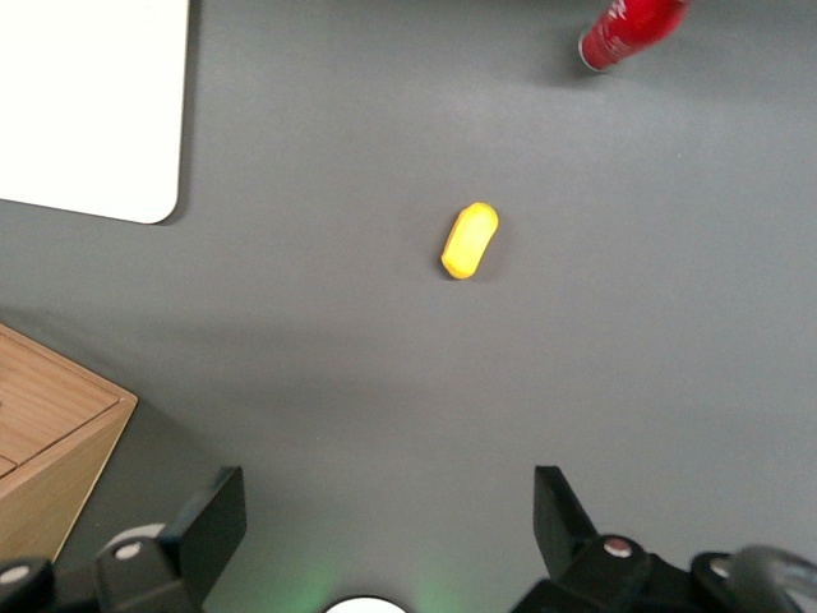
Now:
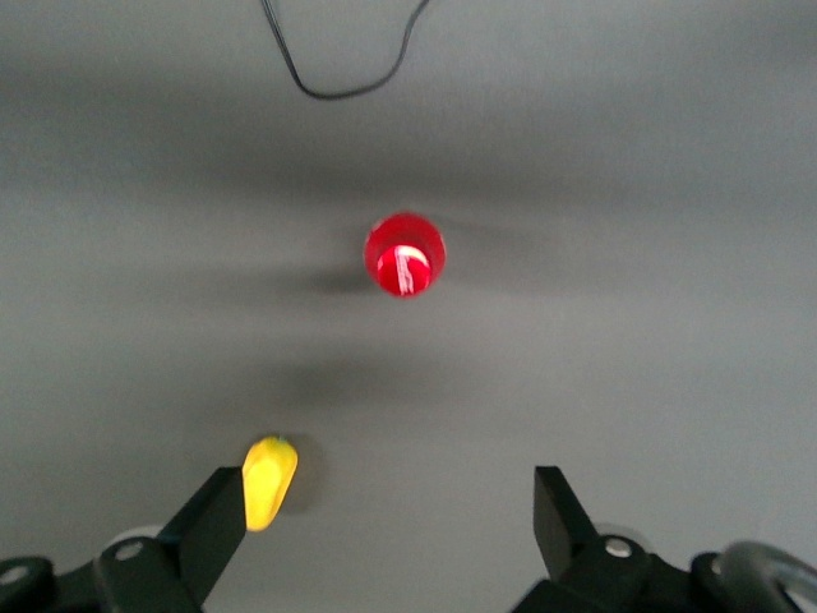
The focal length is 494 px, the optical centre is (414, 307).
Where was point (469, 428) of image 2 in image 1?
[636, 216]
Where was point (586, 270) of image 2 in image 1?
[749, 84]
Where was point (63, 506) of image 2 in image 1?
[296, 262]
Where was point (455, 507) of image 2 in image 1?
[615, 286]
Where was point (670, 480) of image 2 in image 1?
[793, 277]
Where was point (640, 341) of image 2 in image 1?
[784, 150]
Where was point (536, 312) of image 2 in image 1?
[703, 118]
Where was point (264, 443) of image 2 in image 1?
[481, 205]
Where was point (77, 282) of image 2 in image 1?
[338, 64]
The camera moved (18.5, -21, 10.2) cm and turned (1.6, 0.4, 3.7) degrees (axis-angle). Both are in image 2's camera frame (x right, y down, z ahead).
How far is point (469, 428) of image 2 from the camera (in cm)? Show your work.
Match in image 1: (636, 216)
Lens distortion: small
Corrected for the turn = (636, 216) rotated by (-1.6, -0.4, -3.7) degrees = (625, 217)
Disparity in y = 217 − 428 = -211 px
Pixels from centre = 217 − 307 = -90 px
Depth = (focal length × move down − pixels from centre × move ahead) / disparity = (494 × (-21) − (-90) × 10.2) / (-211) = (-10374 − (-918)) / (-211) = -9456 / (-211) = 44.8 cm
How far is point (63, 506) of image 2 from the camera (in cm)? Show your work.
Match in image 1: (296, 262)
Lens distortion: small
Corrected for the turn = (296, 262) rotated by (-1.6, -0.4, -3.7) degrees = (290, 284)
Disparity in x = 290 − 63 = 227 px
Pixels from centre = 290 − 414 = -124 px
Depth = (focal length × move right − pixels from centre × move ahead) / disparity = (494 × 18.5 − (-124) × 10.2) / 227 = (9139 − (-1264.8)) / 227 = 10403.8 / 227 = 45.8 cm
